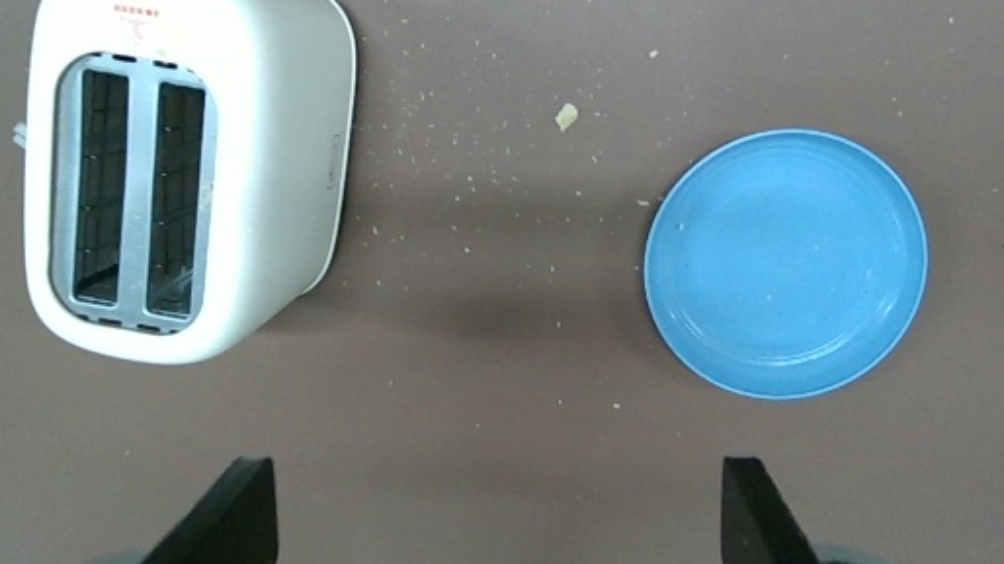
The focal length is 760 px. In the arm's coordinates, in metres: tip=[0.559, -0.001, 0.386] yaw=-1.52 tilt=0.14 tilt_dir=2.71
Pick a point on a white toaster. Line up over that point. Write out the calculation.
White toaster: at (188, 90)
Going straight down, the gripper lands at: (569, 159)
Offset right in the picture ≈ -0.209 m
Offset up in the picture ≈ 0.065 m
Picture right, in the arm's axes = (cos(yaw), sin(yaw)) = (cos(-1.52), sin(-1.52)) = (0.051, -0.999)
Picture up, in the arm's axes = (-sin(yaw), cos(yaw)) = (0.999, 0.051)
Move = offset right × picture right + offset up × picture up = -0.209 × (0.051, -0.999) + 0.065 × (0.999, 0.051) = (0.054, 0.212) m
New position = tip + move = (0.559, -0.001) + (0.054, 0.212) = (0.613, 0.211) m
Length of the move = √(0.054² + 0.212²) = 0.219 m
Already lined up (within 0.02 m)? 0.219 ≥ 0.02, so no
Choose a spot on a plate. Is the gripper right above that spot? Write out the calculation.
Plate: at (788, 252)
Going straight down, the gripper lands at: (569, 159)
Offset right in the picture ≈ 0.158 m
Offset up in the picture ≈ -0.069 m
Picture right, in the arm's axes = (cos(yaw), sin(yaw)) = (cos(-1.52), sin(-1.52)) = (0.051, -0.999)
Picture up, in the arm's axes = (-sin(yaw), cos(yaw)) = (0.999, 0.051)
Move = offset right × picture right + offset up × picture up = 0.158 × (0.051, -0.999) + (-0.069) × (0.999, 0.051) = (-0.061, -0.161) m
New position = tip + move = (0.559, -0.001) + (-0.061, -0.161) = (0.498, -0.162) m
Length of the move = √((-0.061)² + (-0.161)²) = 0.172 m
Lined up (within 0.02 m)? 0.172 ≥ 0.02, so no
